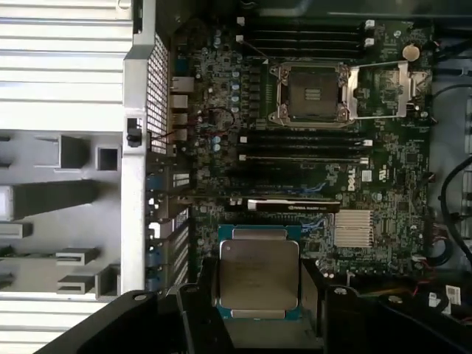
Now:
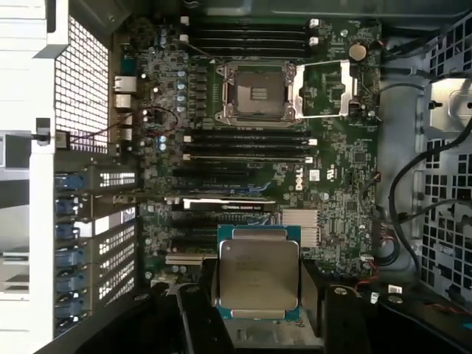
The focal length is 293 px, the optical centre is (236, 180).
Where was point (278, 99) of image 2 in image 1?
[331, 100]
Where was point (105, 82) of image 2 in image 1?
[165, 83]
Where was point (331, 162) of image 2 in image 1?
[383, 163]
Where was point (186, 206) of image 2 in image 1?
[250, 207]
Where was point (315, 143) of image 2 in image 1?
[370, 144]
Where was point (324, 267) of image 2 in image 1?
[376, 267]
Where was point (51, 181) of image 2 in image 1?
[142, 182]
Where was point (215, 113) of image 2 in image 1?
[269, 114]
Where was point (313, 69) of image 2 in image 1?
[367, 70]
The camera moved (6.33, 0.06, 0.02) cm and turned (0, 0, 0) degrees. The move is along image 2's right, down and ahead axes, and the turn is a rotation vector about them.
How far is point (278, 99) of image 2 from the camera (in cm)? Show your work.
Match in image 1: (331, 100)
Lens distortion: small
Without the rotation = (331, 100) rotated by (0, 0, 0) degrees = (331, 100)
Parallax in x = 331 - 278 = 53 px
Pixels from centre = 331 - 236 = 95 px
Depth = (focal length × move right - pixels from centre × move ahead) / parallax = (293 × 6.33 - 95 × 0.02) / 53 = (1854.69 - 1.9) / 53 = 1852.79 / 53 = 35.0 cm
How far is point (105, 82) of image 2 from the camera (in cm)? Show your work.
Match in image 1: (165, 83)
Lens distortion: small
Without the rotation = (165, 83) rotated by (0, 0, 0) degrees = (165, 83)
Parallax in x = 165 - 105 = 60 px
Pixels from centre = 165 - 236 = -71 px
Depth = (focal length × move right - pixels from centre × move ahead) / parallax = (293 × 6.33 - (-71) × 0.02) / 60 = (1854.69 - (-1.42)) / 60 = 1856.11 / 60 = 30.9 cm
